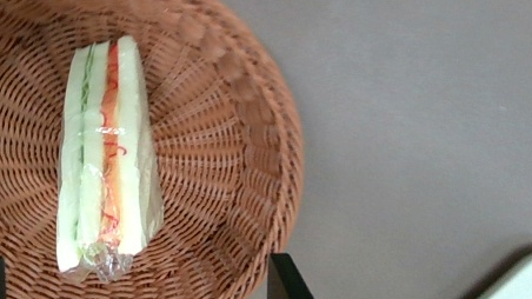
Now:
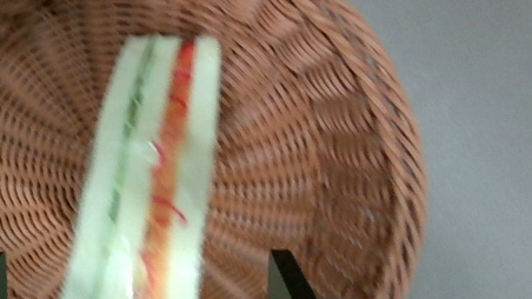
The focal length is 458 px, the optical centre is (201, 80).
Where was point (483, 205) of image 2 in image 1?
[363, 110]
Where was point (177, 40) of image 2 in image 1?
[106, 44]
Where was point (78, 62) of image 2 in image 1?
[48, 76]
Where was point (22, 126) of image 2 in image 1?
[22, 131]
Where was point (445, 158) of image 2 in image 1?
[326, 83]
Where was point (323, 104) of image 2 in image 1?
[221, 64]
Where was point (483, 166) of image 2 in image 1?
[354, 82]
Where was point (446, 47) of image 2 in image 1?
[302, 4]
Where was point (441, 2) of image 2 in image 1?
out of view
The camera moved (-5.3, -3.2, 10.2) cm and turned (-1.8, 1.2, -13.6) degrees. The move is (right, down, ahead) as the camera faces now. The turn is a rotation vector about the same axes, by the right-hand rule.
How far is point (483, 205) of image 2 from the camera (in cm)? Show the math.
In image 1: (363, 110)
Lens distortion: small
Corrected for the turn = (363, 110) rotated by (1.8, -1.2, 13.6) degrees = (342, 131)
Shift in x = 342 − 483 = -141 px
Pixels from centre = 342 − 201 = 141 px
Depth = (focal length × move right − pixels from centre × move ahead) ÷ shift = (458 × (-5.3) − 141 × 10.2) ÷ (-141) = (-2427.4 − 1438.2) ÷ (-141) = -3865.6 ÷ (-141) = 27.4 cm
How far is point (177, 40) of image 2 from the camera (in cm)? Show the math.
In image 1: (106, 44)
Lens distortion: small
Corrected for the turn = (106, 44) rotated by (1.8, -1.2, 13.6) degrees = (109, 7)
Shift in x = 109 − 177 = -68 px
Pixels from centre = 109 − 201 = -92 px
Depth = (focal length × move right − pixels from centre × move ahead) ÷ shift = (458 × (-5.3) − (-92) × 10.2) ÷ (-68) = (-2427.4 − (-938.4)) ÷ (-68) = -1489 ÷ (-68) = 21.9 cm
